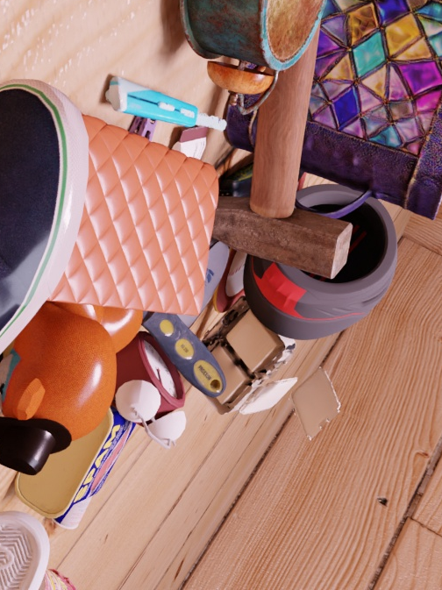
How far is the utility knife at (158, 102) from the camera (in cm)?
57.7
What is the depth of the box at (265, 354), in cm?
105.0
